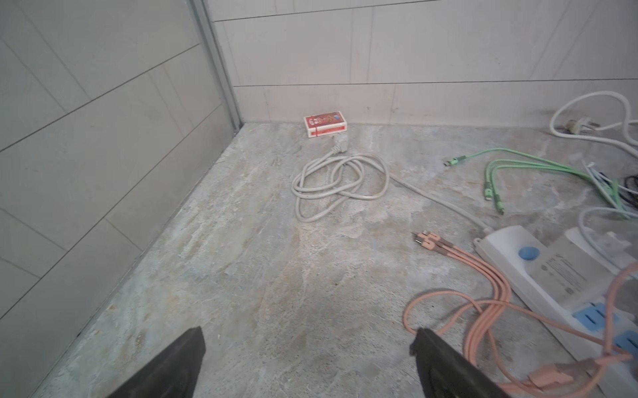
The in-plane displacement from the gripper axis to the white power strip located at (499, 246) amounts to 22.7 centimeters to the right and 6.4 centimeters down.
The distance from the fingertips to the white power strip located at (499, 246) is 28.1 centimeters.
